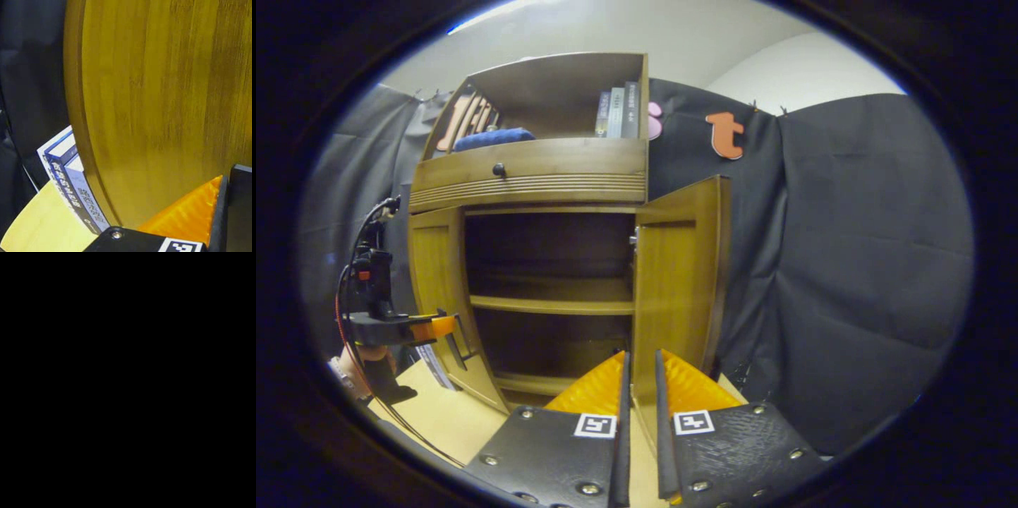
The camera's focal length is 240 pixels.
Find the depth of the surface at x=241, y=90.
Answer:
Roughly 129 millimetres.
please estimate depth for the surface at x=84, y=105
Answer:
Roughly 262 millimetres.
distance from the surface at x=241, y=90 to the surface at x=205, y=172?
Answer:
Roughly 90 millimetres.
In three-dimensional space, how far apart are the surface at x=166, y=39 and the surface at x=84, y=105?
Answer:
Roughly 144 millimetres.
What's the z-distance of the surface at x=234, y=109 from the camera?
Answer:
Roughly 139 millimetres.
Distance of the surface at x=119, y=232 relative to the surface at x=175, y=145?
Answer:
Roughly 117 millimetres.
Depth reading at the surface at x=119, y=232?
Answer:
Roughly 87 millimetres.
